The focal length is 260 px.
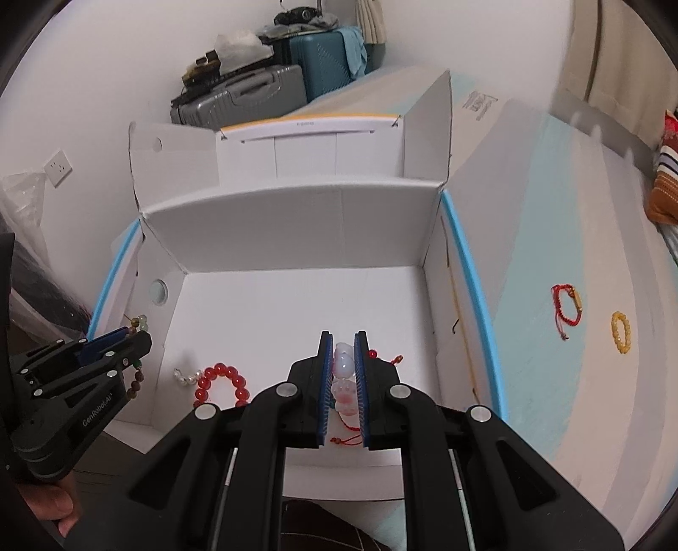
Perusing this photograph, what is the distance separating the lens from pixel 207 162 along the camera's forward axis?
0.380 meters

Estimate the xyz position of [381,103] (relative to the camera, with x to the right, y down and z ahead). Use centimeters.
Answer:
(10.8, -53.0, 67.1)

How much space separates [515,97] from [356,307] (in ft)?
3.775

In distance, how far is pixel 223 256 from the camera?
29.7 centimetres

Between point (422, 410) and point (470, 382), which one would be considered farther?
point (470, 382)

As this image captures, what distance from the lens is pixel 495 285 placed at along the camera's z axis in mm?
289

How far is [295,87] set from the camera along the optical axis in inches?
29.11

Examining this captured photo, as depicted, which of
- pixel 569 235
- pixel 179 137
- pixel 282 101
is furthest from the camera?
pixel 282 101

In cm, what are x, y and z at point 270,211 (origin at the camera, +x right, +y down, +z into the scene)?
(-7.5, -6.4, 24.3)

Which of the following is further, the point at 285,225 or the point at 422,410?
the point at 285,225

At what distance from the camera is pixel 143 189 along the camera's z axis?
232 millimetres

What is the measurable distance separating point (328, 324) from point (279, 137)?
1.096 ft

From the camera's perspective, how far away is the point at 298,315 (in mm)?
283

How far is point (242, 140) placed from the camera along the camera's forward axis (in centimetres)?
40.1

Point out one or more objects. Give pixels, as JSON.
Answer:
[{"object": "red cord bracelet", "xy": [568, 305]}, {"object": "yellow bead bracelet", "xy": [621, 333]}, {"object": "pale pink bead bracelet", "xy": [344, 364]}]

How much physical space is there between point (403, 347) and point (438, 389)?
56 millimetres

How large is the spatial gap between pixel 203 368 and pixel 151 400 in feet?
0.292

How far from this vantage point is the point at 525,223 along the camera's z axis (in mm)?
358
